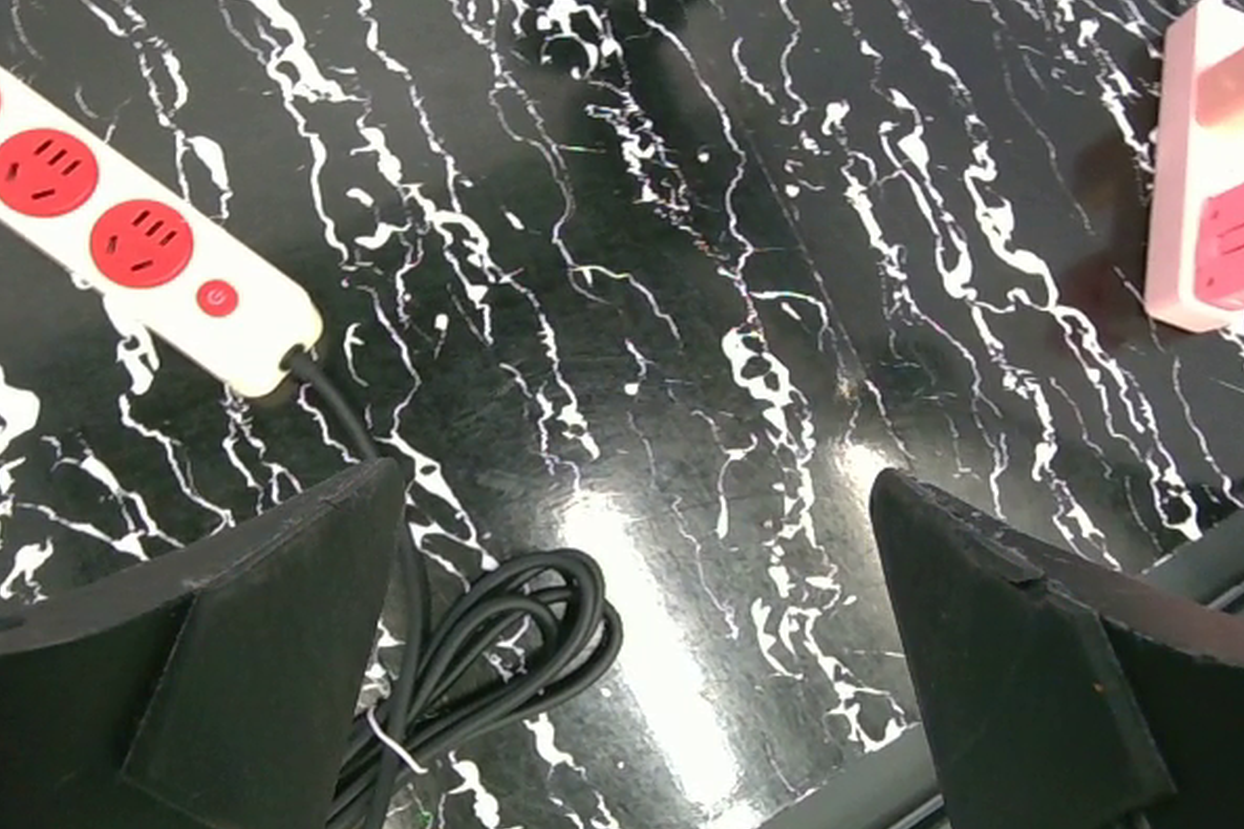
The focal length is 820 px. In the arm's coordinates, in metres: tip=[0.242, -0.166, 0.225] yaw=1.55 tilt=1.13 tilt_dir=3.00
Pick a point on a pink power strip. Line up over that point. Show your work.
Pink power strip: at (1230, 229)
Spot straight below the gripper: (528, 549)
Offset right in the picture ≈ 0.352 m
Offset up in the picture ≈ 0.166 m
Picture right, in the arm's axes = (cos(yaw), sin(yaw)) = (cos(1.55), sin(1.55)) = (0.021, 1.000)
Picture up, in the arm's axes = (-sin(yaw), cos(yaw)) = (-1.000, 0.021)
Move = offset right × picture right + offset up × picture up = 0.352 × (0.021, 1.000) + 0.166 × (-1.000, 0.021) = (-0.159, 0.355) m
Target = tip + move = (0.242, -0.166) + (-0.159, 0.355) = (0.083, 0.189) m
Length of the move = √((-0.159)² + 0.355²) = 0.389 m
Already lined up (within 0.02 m)? 0.389 ≥ 0.02, so no
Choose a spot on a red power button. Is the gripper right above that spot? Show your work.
Red power button: at (219, 299)
Spot straight below the gripper: (528, 549)
Offset right in the picture ≈ -0.126 m
Offset up in the picture ≈ 0.091 m
Picture right, in the arm's axes = (cos(yaw), sin(yaw)) = (cos(1.55), sin(1.55)) = (0.021, 1.000)
Picture up, in the arm's axes = (-sin(yaw), cos(yaw)) = (-1.000, 0.021)
Move = offset right × picture right + offset up × picture up = -0.126 × (0.021, 1.000) + 0.091 × (-1.000, 0.021) = (-0.094, -0.124) m
Target = tip + move = (0.242, -0.166) + (-0.094, -0.124) = (0.148, -0.290) m
Length of the move = √((-0.094)² + (-0.124)²) = 0.156 m
Lined up (within 0.02 m)? 0.156 ≥ 0.02, so no
